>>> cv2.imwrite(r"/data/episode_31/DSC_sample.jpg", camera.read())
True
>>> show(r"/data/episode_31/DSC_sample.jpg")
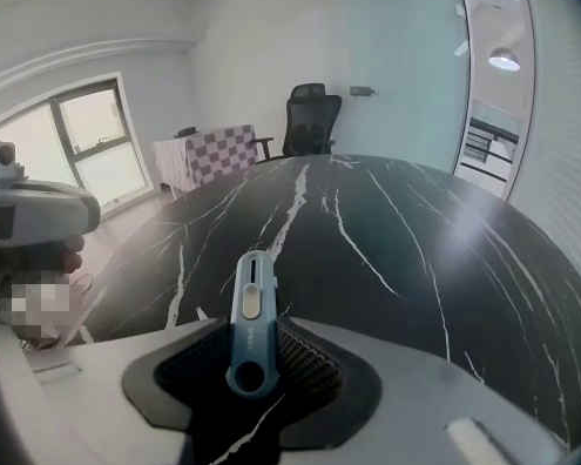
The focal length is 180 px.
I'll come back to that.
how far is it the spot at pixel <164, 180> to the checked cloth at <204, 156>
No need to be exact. 0.9 meters.
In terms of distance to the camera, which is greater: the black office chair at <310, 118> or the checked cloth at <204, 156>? The black office chair.
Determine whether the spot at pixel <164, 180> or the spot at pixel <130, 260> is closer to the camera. The spot at pixel <130, 260>.
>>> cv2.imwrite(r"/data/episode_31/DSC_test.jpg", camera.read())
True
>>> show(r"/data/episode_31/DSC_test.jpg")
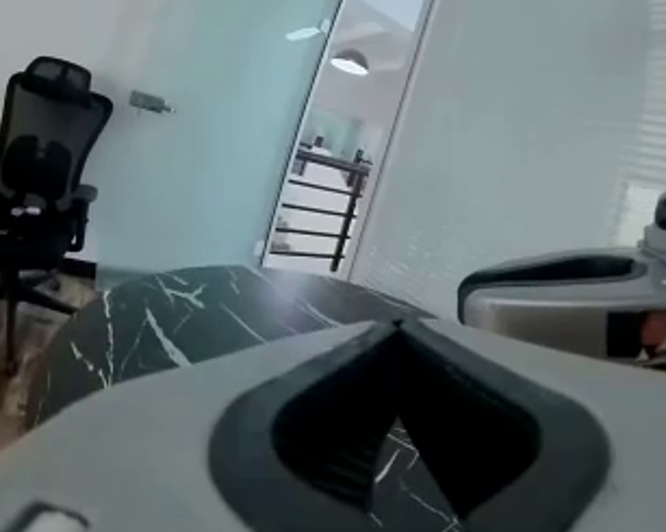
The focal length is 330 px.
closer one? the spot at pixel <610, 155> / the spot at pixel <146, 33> The spot at pixel <610, 155>.
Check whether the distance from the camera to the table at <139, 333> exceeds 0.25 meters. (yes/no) Yes.
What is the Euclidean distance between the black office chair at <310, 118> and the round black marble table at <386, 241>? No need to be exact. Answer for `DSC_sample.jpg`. 1.7 meters.
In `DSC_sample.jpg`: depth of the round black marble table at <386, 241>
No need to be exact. 0.2 meters.
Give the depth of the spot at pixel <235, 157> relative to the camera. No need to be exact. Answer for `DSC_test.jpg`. 1.8 meters.
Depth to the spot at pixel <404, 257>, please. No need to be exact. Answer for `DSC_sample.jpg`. 0.2 meters.
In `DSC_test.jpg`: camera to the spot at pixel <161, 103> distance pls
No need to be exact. 1.5 meters.
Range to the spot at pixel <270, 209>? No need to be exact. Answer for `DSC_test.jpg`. 2.0 meters.
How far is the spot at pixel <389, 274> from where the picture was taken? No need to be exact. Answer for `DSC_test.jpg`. 1.1 meters.
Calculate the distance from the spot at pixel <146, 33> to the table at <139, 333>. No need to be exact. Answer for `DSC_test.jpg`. 1.6 meters.
